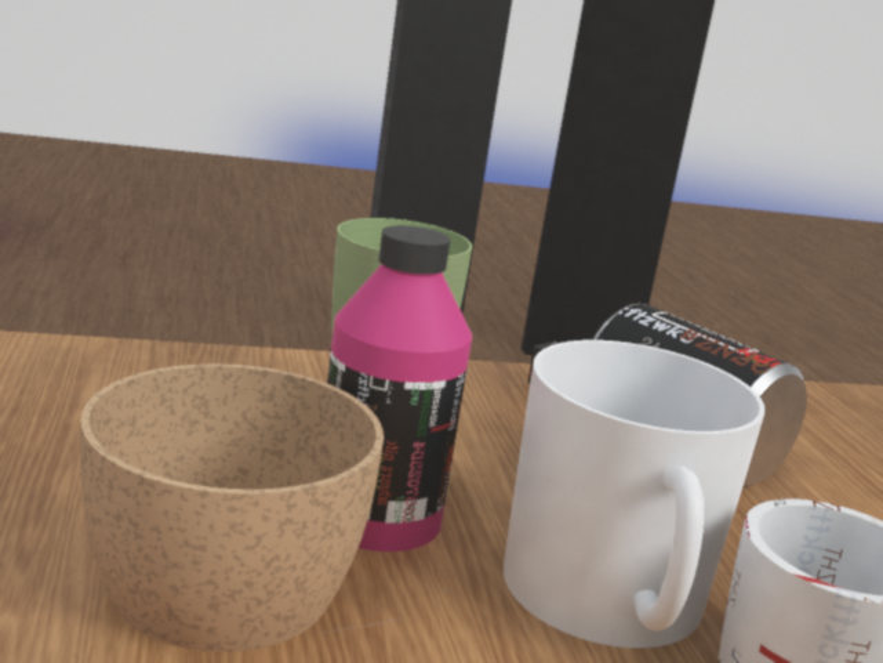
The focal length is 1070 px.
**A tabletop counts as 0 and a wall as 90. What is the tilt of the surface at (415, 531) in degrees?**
90

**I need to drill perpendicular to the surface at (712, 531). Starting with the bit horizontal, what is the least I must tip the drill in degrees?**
2

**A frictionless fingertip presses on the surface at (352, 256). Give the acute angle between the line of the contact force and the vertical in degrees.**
89

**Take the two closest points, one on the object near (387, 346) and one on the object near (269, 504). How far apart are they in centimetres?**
0.5

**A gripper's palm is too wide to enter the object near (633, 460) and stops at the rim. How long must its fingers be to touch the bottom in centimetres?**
9.6

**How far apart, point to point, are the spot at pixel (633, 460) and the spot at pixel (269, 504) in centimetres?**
13.9

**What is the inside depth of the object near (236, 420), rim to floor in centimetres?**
7.1

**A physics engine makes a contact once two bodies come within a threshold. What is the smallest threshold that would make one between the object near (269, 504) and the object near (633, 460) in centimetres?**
6.3

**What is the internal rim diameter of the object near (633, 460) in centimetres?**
9.3

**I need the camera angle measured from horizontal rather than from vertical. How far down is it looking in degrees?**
19

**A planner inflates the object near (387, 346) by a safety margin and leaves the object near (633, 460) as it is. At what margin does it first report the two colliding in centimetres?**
3.1

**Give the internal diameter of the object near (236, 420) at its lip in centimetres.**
10.9

